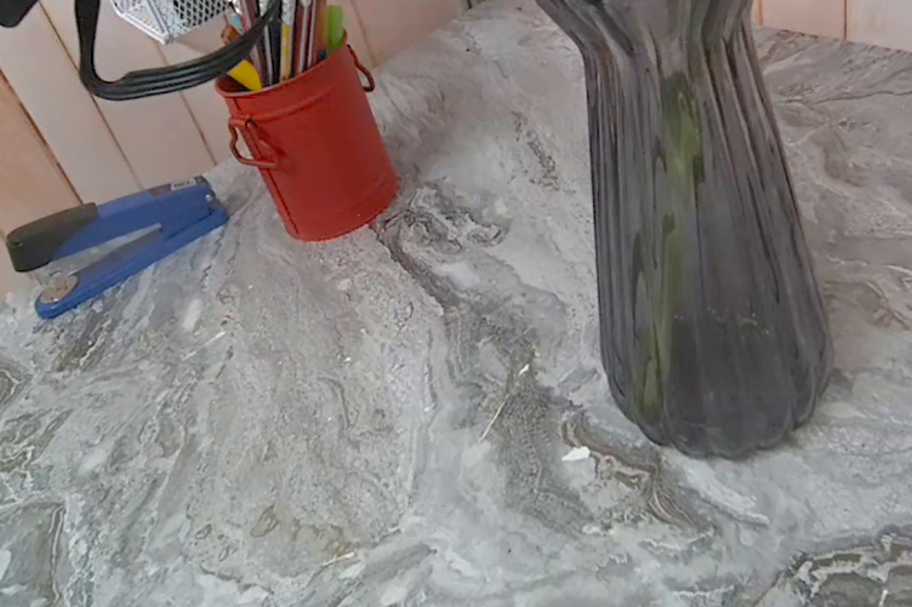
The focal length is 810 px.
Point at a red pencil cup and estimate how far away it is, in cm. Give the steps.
Pixel: (302, 125)
Edges: (292, 79), (338, 236)
Apparent span = √((338 − 292)² + (236 − 79)²) = 164 px
True span ≈ 11.2 cm
Distance from the camera = focal length × true span ÷ apparent span = 810 × 11.2 ÷ 164 = 55.3 cm
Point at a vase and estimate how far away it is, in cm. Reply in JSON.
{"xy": [714, 343], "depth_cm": 30.2}
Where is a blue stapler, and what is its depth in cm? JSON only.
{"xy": [181, 211], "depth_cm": 63.9}
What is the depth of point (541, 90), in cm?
67.6
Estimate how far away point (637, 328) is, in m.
0.322
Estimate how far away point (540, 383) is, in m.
0.423
